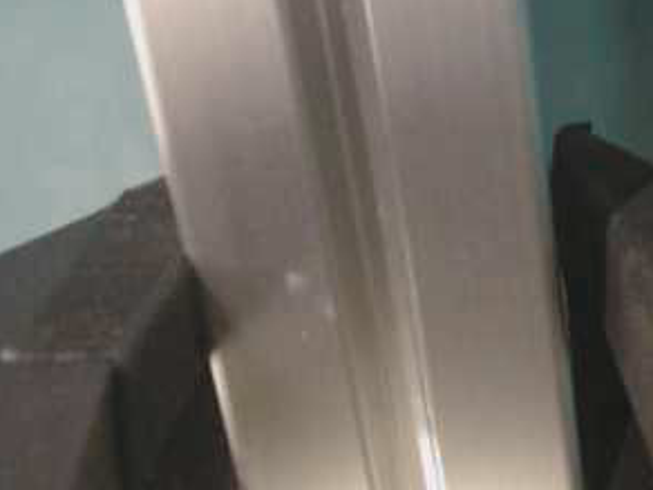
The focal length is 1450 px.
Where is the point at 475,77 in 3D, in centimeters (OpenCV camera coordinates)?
(1.1, -1.3, 11.1)

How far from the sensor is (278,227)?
0.117 meters

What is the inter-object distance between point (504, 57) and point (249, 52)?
2.0 centimetres

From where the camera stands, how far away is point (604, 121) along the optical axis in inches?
7.40

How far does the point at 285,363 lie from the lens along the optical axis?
122 mm

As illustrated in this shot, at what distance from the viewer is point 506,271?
0.118 m

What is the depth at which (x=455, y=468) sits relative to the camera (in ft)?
0.412

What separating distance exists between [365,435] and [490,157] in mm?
27

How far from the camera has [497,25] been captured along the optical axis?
0.359 feet

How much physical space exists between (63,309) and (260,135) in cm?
2.2

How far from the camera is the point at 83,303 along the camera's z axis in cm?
10.5

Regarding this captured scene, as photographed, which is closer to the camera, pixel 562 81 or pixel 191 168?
pixel 191 168

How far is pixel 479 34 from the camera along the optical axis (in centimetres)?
11.0

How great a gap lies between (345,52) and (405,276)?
0.019 m

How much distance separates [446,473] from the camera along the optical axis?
12.6 cm

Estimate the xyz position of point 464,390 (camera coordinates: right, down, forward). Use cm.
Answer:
(1.2, 1.2, 12.2)

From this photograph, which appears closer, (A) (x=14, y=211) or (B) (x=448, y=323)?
(B) (x=448, y=323)

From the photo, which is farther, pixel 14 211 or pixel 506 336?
pixel 14 211

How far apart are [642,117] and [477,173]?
7.9cm

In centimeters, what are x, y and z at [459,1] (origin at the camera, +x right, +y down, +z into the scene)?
(1.0, -1.8, 10.9)
